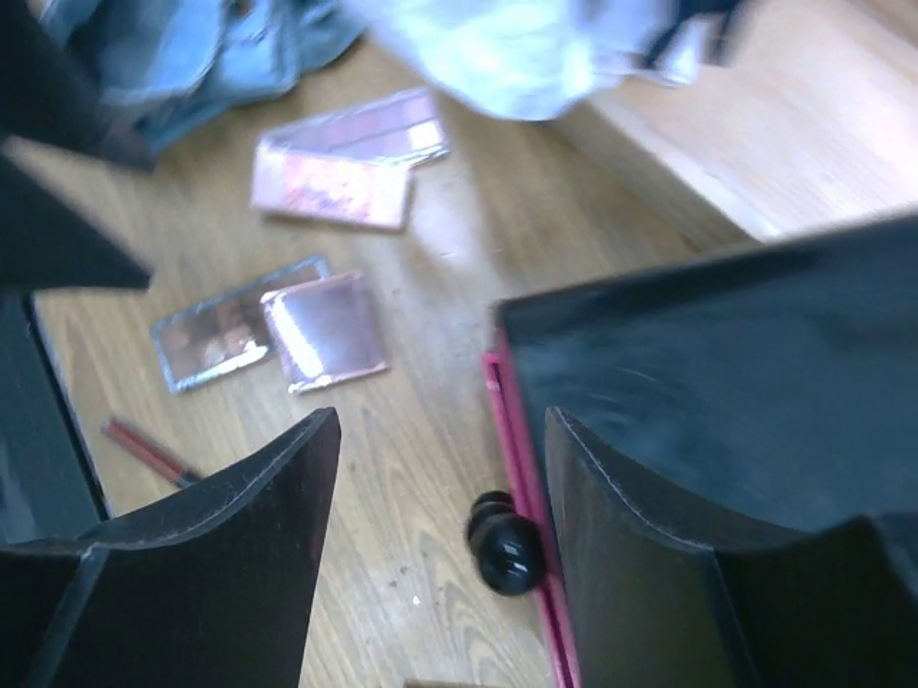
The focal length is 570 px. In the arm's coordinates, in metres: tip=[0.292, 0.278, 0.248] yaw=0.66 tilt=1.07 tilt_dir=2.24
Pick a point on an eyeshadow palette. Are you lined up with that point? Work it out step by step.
Eyeshadow palette: pixel (215, 337)
Spot straight below the gripper: (464, 443)
Offset right in the image: about -0.169 m
Offset up in the image: about 0.074 m
Image right, in the arm's axes = (cos(yaw), sin(yaw)) = (cos(0.66), sin(0.66)) = (0.790, 0.613)
Image up, in the arm's axes = (-sin(yaw), cos(yaw)) = (-0.613, 0.790)
Move = offset right * image right + offset up * image up = -0.169 * (0.790, 0.613) + 0.074 * (-0.613, 0.790) = (-0.179, -0.045) m
Target = tip + move = (0.292, 0.278) + (-0.179, -0.045) = (0.113, 0.233) m
Length of the move = sqrt((-0.179)^2 + (-0.045)^2) = 0.185 m
Lined up (within 0.02 m)? 0.185 >= 0.02, so no
